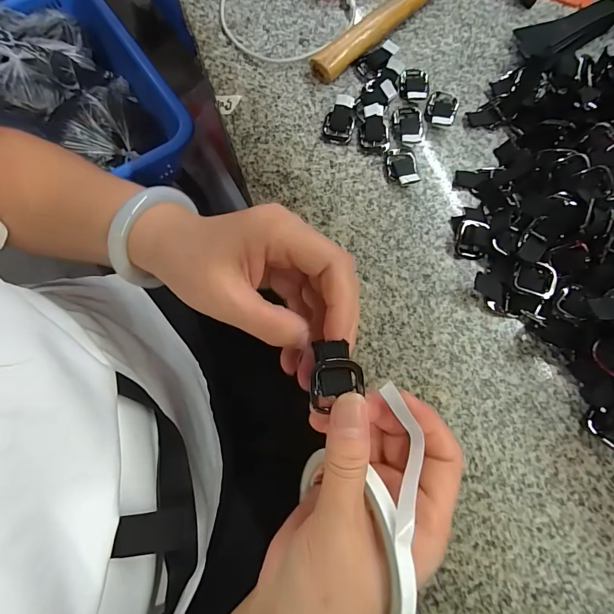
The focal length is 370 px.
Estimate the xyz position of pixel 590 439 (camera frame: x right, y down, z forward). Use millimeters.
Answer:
(194, 90, 258)

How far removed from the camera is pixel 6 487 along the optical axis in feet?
0.589

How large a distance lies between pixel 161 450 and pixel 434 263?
24.6cm

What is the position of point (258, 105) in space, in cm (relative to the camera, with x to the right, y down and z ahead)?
(-4.3, -18.1, 32.8)

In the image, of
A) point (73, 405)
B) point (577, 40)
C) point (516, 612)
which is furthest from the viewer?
point (577, 40)

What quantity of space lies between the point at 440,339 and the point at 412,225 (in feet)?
0.306

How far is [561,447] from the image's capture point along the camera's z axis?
25.9 centimetres

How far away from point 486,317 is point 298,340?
0.163 m

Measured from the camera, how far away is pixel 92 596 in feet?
0.701

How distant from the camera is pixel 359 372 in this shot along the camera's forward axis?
0.178m

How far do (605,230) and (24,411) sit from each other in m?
0.366

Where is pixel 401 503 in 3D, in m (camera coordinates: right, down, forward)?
(0.042, 0.087, 0.171)

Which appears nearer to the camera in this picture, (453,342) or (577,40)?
(453,342)

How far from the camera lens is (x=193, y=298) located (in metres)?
0.204

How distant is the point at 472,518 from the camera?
0.249m

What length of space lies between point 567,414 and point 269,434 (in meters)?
0.262

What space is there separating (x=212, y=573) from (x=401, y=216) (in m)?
0.346

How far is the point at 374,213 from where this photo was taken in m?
0.301

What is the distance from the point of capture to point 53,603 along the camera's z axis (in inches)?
7.38

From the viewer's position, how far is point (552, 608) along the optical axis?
0.778ft

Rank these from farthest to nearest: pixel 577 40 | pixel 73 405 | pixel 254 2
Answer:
pixel 254 2, pixel 577 40, pixel 73 405

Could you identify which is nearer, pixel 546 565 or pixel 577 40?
pixel 546 565

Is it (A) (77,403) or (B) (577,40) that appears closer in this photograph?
(A) (77,403)
